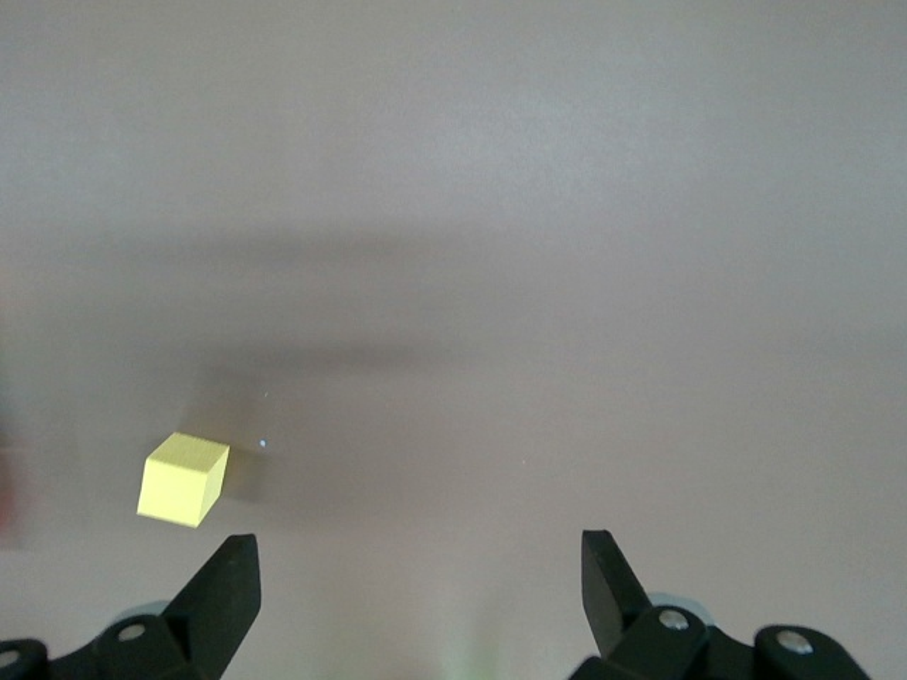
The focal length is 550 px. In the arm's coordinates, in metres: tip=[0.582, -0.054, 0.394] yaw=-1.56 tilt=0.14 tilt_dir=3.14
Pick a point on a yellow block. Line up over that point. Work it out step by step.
Yellow block: pixel (184, 471)
Spot straight below the gripper: (442, 302)
Error right in the picture: about -0.251 m
Error up in the picture: about -0.151 m
Picture right, in the arm's axes = (cos(yaw), sin(yaw)) = (cos(-1.56), sin(-1.56)) = (0.011, -1.000)
Picture up, in the arm's axes = (-sin(yaw), cos(yaw)) = (1.000, 0.011)
Move = error right * picture right + error up * picture up = -0.251 * (0.011, -1.000) + (-0.151) * (1.000, 0.011) = (-0.154, 0.249) m
Target = tip + move = (0.582, -0.054) + (-0.154, 0.249) = (0.428, 0.195) m
Length of the move = sqrt((-0.154)^2 + 0.249^2) = 0.293 m
Lined up to begin with (within 0.02 m)? 0.293 >= 0.02, so no
